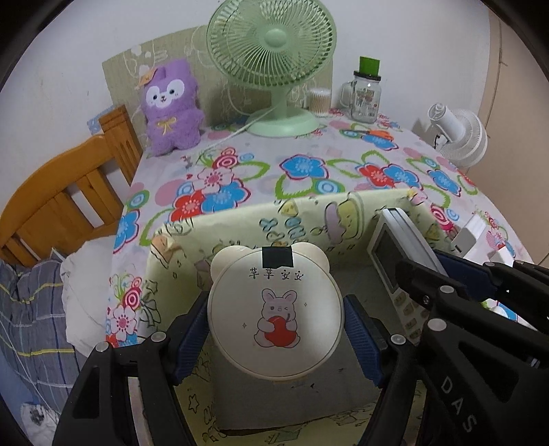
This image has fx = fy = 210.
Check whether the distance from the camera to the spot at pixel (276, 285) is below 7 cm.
no

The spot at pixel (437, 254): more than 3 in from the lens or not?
yes

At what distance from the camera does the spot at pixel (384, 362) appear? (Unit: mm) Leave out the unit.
60

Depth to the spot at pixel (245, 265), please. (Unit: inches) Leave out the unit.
4.5

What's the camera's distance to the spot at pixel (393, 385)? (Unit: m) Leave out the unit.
0.044

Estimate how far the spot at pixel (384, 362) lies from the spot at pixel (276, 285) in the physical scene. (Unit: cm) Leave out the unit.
6.7

